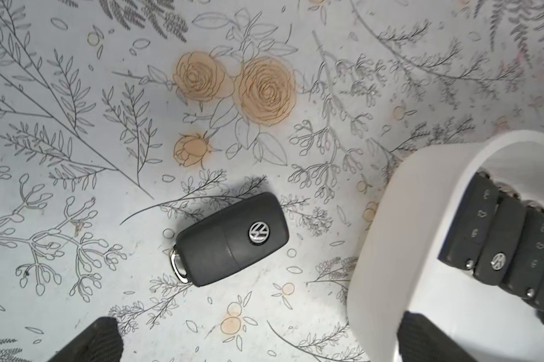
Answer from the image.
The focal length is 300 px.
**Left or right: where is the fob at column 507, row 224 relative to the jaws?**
Confirmed: right.

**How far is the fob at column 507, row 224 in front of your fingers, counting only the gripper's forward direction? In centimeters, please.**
11.1 cm.

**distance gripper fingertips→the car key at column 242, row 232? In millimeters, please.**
I'd put it at 75 mm.

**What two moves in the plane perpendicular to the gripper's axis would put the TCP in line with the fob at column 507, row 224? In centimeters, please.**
It's 18.4 cm right and 5.0 cm down.

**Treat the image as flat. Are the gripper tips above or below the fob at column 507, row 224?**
In the image, the gripper tips are below the fob at column 507, row 224.

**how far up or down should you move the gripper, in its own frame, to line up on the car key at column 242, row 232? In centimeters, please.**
It's 2.4 cm down in the gripper's frame.

